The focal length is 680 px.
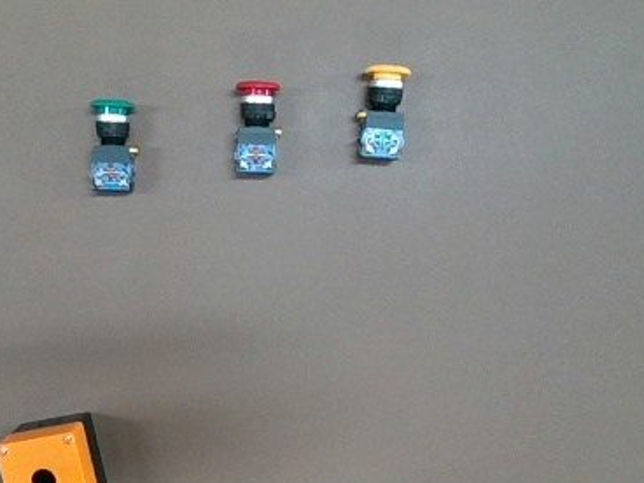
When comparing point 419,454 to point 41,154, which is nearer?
point 41,154

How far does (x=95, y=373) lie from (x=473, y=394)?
0.36 meters

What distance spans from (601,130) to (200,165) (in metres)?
0.36

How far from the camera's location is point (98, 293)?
60.8cm

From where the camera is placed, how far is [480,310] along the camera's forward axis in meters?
0.64

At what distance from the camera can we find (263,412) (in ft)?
2.06

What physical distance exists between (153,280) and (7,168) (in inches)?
6.52

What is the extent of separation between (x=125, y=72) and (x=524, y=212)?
0.38 meters

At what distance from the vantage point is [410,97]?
62.8 cm

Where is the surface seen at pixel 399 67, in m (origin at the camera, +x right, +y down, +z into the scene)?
(0.064, -0.147, 0.604)

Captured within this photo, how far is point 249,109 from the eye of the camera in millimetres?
591

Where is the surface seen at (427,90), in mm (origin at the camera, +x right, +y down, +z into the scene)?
(92, -132, 629)

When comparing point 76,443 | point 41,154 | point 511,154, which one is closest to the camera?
point 76,443

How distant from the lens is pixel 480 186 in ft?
2.09

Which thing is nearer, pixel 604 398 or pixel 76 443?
pixel 76 443

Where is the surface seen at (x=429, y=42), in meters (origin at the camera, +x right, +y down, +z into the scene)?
(0.092, -0.173, 0.627)

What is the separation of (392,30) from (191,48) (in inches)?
6.97

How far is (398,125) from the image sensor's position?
60.2cm

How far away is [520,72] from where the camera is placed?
636 mm

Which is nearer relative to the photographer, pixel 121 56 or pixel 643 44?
pixel 121 56

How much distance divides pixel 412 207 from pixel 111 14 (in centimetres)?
31.7

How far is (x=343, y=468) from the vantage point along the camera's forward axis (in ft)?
2.10

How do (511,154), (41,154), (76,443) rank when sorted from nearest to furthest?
(76,443), (41,154), (511,154)
